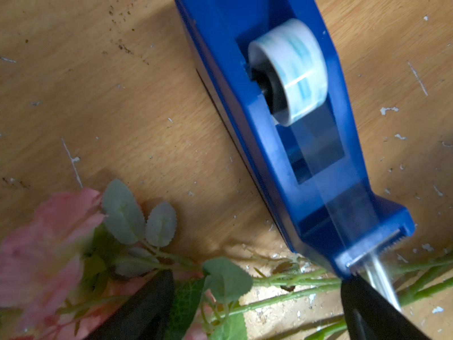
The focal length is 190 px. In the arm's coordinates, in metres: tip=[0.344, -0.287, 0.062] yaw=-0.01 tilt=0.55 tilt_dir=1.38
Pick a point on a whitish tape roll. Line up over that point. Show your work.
Whitish tape roll: pixel (287, 46)
Where the gripper would land: (245, 248)
Gap right in the picture: about 0.011 m
Gap up in the picture: about 0.093 m
Picture right, in the arm's axes = (cos(yaw), sin(yaw)) = (cos(-0.01), sin(-0.01)) = (1.000, -0.010)
Picture up, in the arm's axes = (-sin(yaw), cos(yaw)) = (0.010, 1.000)
Move = gap right * picture right + gap up * picture up = 0.011 * (1.000, -0.010) + 0.093 * (0.010, 1.000) = (0.012, 0.093) m
New position = tip + move = (0.344, -0.287) + (0.012, 0.093) = (0.356, -0.194) m
Length of the move = sqrt(0.012^2 + 0.093^2) = 0.094 m
Already lined up (within 0.02 m)? 0.094 >= 0.02, so no
